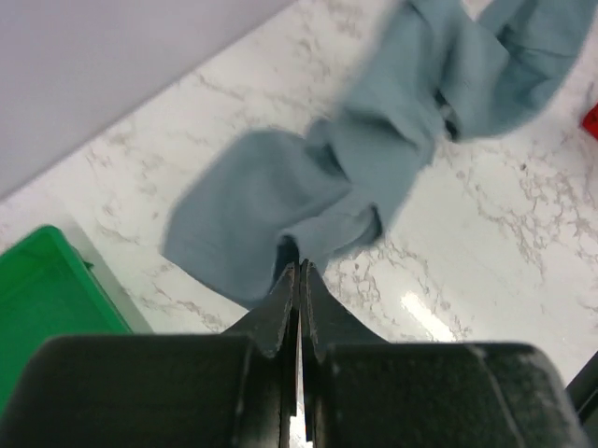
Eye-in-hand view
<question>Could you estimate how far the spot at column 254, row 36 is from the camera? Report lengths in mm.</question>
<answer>Roughly 624 millimeters</answer>
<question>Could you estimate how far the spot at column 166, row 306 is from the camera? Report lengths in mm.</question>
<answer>Roughly 487 millimeters</answer>
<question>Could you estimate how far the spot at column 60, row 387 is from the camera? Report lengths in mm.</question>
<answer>Roughly 31 millimeters</answer>
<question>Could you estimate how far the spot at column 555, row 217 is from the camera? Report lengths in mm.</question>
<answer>Roughly 518 millimeters</answer>
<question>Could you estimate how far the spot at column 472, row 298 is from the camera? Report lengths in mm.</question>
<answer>Roughly 486 millimeters</answer>
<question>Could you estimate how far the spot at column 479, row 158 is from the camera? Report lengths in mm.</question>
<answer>Roughly 548 millimeters</answer>
